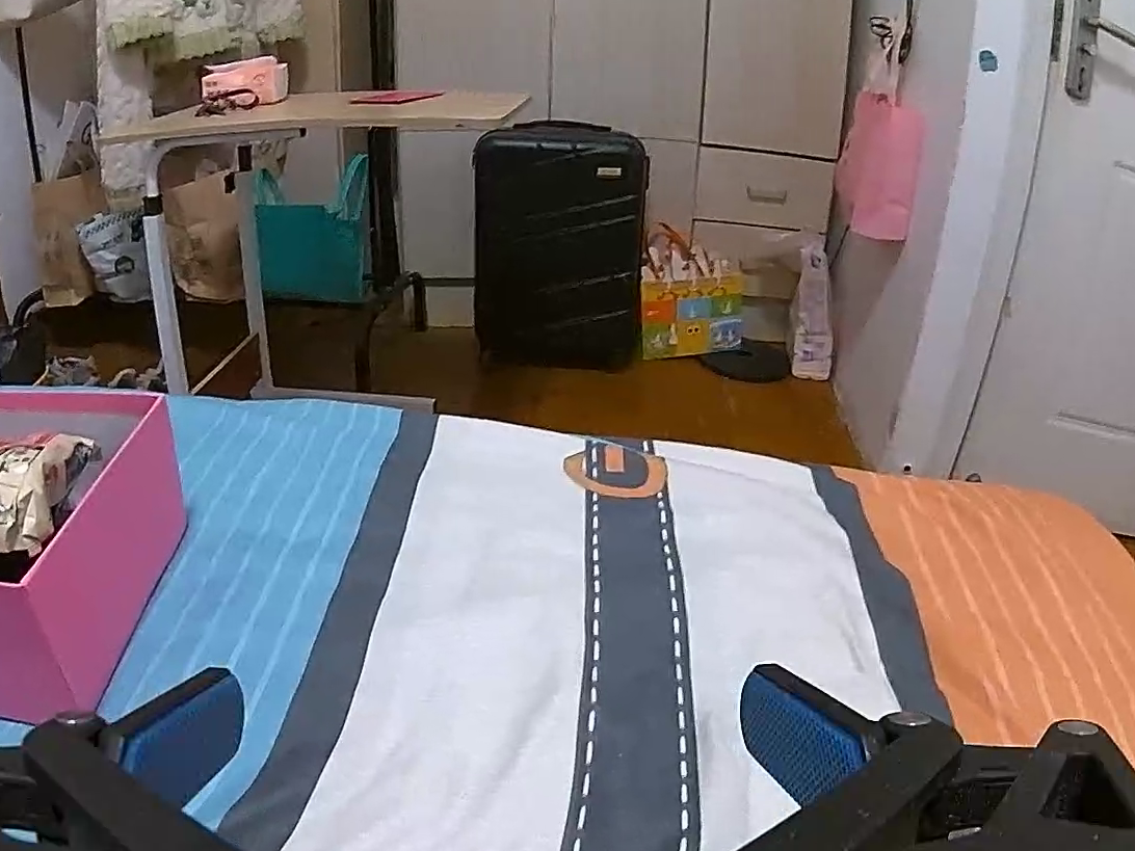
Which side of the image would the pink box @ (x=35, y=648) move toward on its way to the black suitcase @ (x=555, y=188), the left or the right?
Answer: Right.
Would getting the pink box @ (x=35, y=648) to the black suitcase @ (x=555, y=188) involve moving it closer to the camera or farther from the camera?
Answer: Farther.
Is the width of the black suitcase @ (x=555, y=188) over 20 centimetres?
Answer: Yes.
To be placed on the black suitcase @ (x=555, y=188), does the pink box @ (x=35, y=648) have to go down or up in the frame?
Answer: Up.
